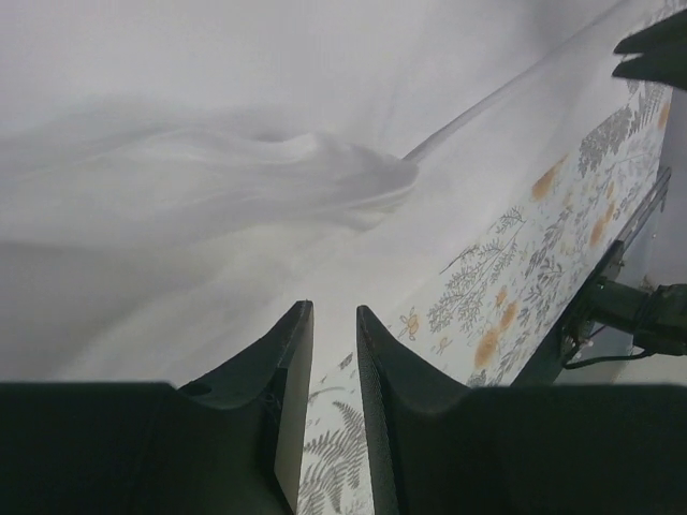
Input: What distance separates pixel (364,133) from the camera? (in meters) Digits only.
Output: 0.219
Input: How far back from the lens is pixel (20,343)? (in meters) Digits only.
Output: 0.143
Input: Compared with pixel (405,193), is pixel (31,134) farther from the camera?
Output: no
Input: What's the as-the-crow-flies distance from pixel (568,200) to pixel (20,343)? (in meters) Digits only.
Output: 0.470
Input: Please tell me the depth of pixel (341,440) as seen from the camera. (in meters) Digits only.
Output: 0.290
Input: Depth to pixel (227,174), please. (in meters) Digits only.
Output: 0.175
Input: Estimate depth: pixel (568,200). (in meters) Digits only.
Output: 0.439
